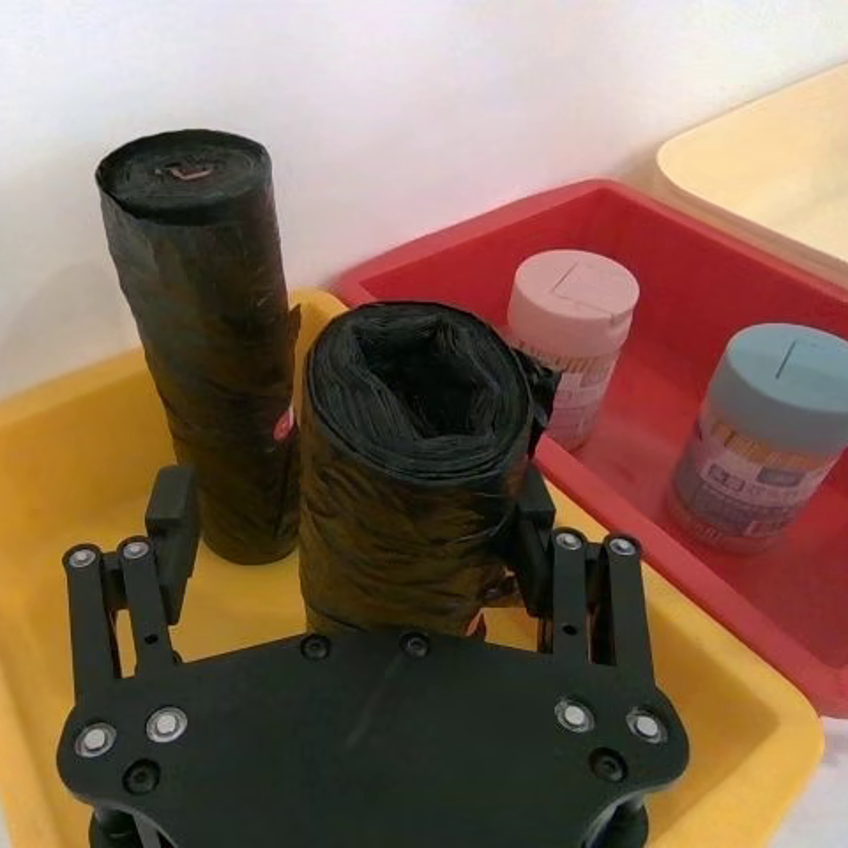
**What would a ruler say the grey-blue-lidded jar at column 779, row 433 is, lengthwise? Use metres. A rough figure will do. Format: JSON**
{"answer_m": 0.09}

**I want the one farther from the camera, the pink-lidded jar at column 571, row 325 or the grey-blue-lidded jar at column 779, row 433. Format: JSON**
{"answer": "pink-lidded jar"}

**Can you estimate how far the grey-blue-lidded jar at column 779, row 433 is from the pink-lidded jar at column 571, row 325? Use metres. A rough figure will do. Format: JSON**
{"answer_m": 0.08}

